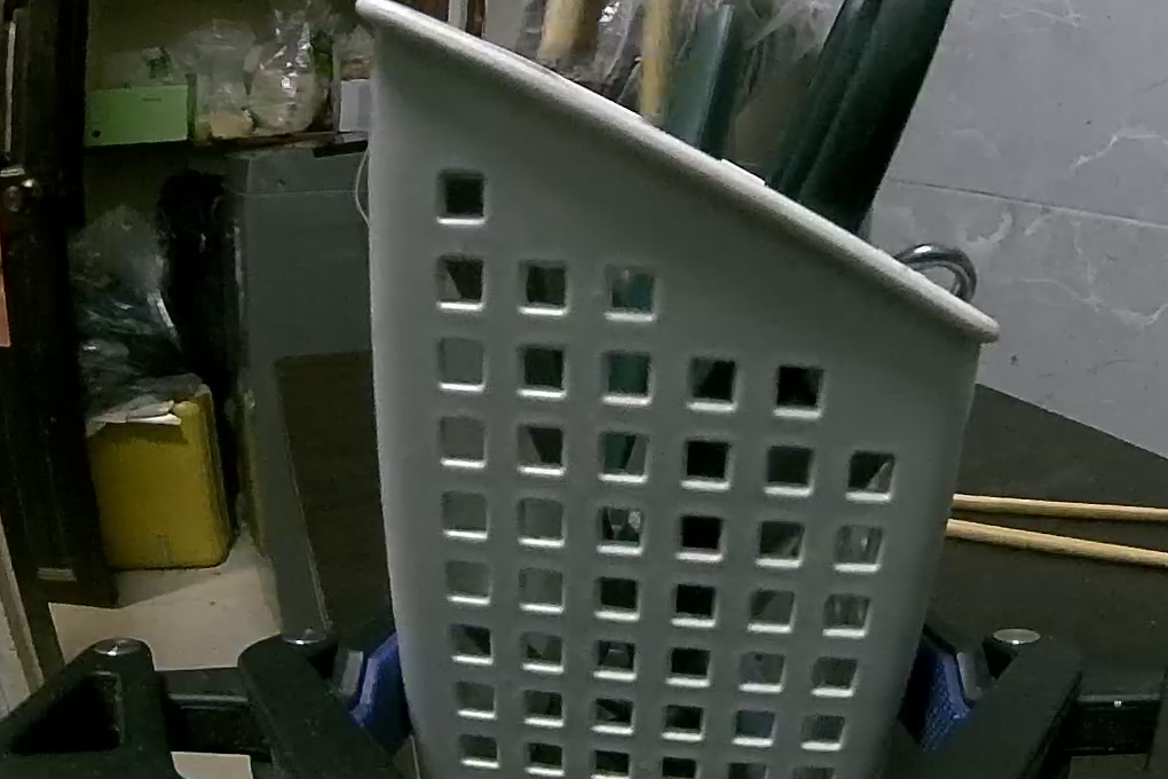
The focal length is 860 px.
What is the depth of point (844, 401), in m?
0.096
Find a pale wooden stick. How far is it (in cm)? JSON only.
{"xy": [1125, 553], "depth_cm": 34.4}
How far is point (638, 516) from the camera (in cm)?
10.4
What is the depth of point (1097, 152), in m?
0.507
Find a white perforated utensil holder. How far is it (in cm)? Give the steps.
Location: (673, 419)
Edges: (378, 419), (971, 394)
Span in the image = √((971 - 378)² + (419 - 394)²) = 594 px
True span ≈ 7.1 cm
Distance from the camera = focal length × true span / span in the image = 860 × 7.1 / 594 = 10.3 cm
